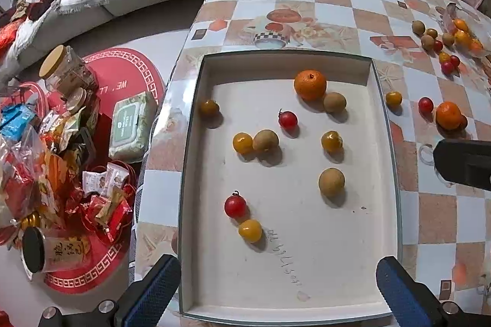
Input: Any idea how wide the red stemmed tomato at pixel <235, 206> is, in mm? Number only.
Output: 25
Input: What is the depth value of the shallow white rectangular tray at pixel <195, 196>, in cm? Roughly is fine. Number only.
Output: 24
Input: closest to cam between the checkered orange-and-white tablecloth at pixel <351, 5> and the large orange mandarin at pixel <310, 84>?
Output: large orange mandarin
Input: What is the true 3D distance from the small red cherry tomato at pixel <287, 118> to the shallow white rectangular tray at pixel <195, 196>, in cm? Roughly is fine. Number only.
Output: 13
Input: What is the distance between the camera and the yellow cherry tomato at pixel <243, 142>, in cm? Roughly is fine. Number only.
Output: 23
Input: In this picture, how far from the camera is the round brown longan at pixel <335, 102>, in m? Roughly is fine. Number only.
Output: 0.24
